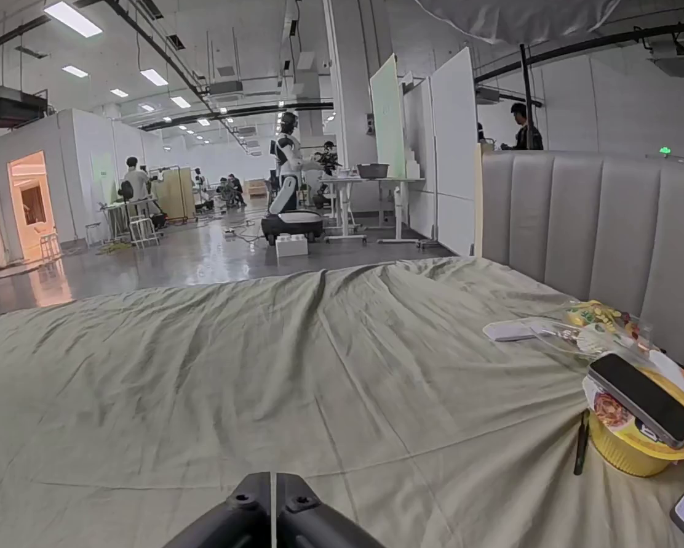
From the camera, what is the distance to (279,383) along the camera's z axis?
47.1cm

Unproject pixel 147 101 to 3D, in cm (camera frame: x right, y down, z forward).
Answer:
(-399.4, -398.2, 633.7)

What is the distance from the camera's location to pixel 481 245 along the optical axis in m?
1.144

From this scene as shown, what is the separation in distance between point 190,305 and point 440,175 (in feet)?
10.092

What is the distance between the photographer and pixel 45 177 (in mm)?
5201

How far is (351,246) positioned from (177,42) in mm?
6296

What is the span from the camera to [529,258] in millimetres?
909

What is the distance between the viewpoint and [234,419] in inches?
15.31

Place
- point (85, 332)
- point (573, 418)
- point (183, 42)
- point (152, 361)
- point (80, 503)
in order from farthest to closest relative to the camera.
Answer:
1. point (183, 42)
2. point (85, 332)
3. point (152, 361)
4. point (573, 418)
5. point (80, 503)

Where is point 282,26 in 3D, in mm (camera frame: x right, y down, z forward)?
(-984, -5398, 6366)

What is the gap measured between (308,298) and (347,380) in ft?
1.147

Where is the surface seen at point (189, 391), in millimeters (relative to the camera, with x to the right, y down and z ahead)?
(-216, 166, 445)

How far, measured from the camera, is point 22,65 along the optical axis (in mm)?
4059

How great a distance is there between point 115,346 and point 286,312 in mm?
365

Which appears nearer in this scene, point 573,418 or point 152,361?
point 573,418

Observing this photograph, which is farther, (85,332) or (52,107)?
(52,107)

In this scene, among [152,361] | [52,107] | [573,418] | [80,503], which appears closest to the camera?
[80,503]

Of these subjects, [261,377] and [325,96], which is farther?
[325,96]

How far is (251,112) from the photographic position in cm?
674.5

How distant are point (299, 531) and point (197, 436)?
1.147 feet

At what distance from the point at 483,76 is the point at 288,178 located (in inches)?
286.79

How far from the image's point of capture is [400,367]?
1.680 ft

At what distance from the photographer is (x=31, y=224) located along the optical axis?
5349mm
